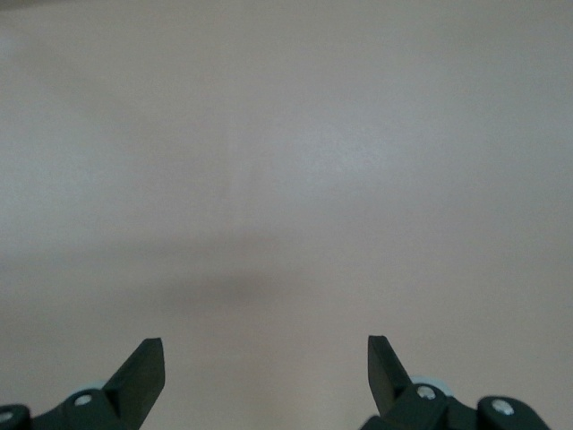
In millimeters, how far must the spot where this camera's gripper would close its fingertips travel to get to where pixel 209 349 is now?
560

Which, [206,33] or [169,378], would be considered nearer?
[206,33]

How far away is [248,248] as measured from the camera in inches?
25.63

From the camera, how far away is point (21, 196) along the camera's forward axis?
2.127ft

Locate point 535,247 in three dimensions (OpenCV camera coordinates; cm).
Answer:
(46.3, 5.9, 64.3)

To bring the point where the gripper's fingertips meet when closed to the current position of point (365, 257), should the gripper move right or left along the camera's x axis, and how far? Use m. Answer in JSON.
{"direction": "right", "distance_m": 0.155}

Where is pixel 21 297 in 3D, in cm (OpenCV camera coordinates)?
(-51.8, 15.8, 66.4)

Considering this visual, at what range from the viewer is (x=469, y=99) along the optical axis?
622mm

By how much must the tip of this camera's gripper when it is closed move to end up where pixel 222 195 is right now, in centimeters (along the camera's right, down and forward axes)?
(-11.2, -9.8, 48.0)

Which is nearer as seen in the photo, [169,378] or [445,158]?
[445,158]

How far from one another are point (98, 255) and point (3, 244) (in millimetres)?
184

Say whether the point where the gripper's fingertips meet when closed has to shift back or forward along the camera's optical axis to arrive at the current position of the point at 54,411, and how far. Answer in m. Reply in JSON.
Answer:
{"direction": "back", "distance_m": 0.059}

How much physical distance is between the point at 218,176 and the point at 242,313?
10.37 inches

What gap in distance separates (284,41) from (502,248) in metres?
0.554

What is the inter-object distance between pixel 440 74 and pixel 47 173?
29.35 inches

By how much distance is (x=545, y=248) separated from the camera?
2.108 feet

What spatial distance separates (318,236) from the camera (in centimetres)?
64.7

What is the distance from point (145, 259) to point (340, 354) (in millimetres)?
415

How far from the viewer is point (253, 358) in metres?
0.669

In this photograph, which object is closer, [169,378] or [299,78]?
[299,78]

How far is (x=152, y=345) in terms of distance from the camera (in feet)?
0.476

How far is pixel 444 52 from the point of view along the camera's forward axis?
61.5 centimetres

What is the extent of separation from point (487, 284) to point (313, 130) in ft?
1.432

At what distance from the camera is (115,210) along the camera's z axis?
2.128 feet

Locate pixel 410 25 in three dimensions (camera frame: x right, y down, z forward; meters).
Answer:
(0.217, -0.340, 0.612)
